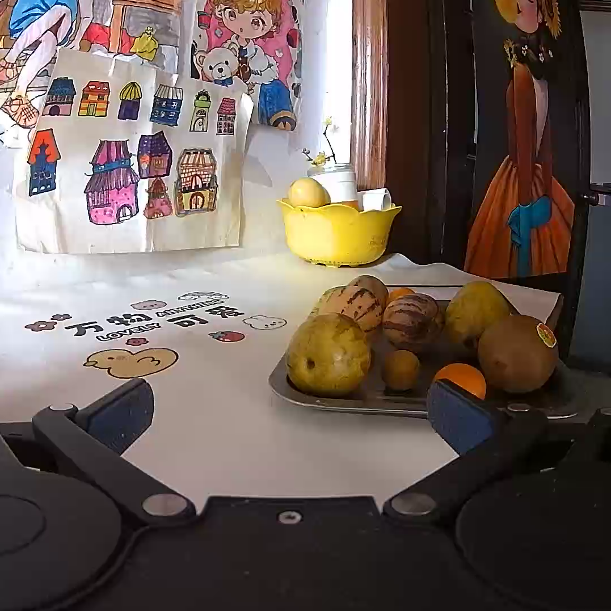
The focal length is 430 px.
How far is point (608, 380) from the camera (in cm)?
152.6
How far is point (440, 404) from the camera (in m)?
0.116
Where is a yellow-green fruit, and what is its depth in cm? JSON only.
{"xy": [328, 355], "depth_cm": 23.5}
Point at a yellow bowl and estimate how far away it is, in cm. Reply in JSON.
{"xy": [337, 236], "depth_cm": 64.1}
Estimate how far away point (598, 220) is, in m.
1.433
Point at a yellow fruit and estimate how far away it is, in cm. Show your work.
Pixel: (308, 193)
Edge pixels: (287, 192), (328, 192)
Size in the image = 328 - 287 = 41 px
Actual size ≈ 6.2 cm
Distance = focal length * actual size / size in the image = 430 * 6.2 / 41 = 65.0 cm
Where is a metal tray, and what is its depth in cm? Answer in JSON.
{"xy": [331, 403], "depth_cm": 22.7}
